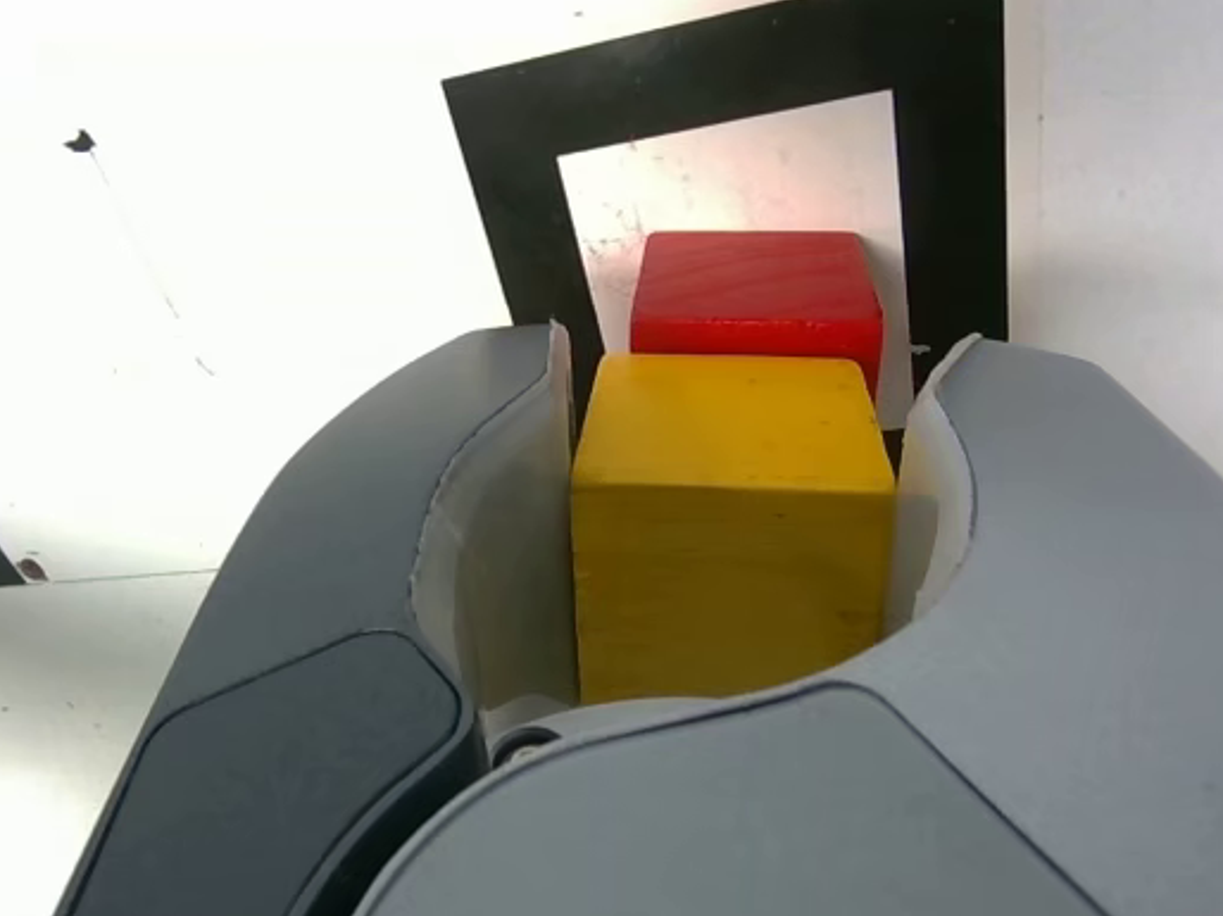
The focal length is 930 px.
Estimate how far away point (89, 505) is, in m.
0.250
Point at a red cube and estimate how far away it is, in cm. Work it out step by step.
Location: (755, 293)
Opposite edges: (637, 272), (883, 319)
Apparent span = sqrt((883 - 637)^2 + (319 - 272)^2) = 250 px
Real span: about 4.3 cm
Distance from the camera = focal length * real span / apparent span = 930 * 4.3 / 250 = 16.0 cm
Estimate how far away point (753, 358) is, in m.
0.140
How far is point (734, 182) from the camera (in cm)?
17.5
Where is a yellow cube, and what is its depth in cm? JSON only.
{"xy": [731, 526], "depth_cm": 11.2}
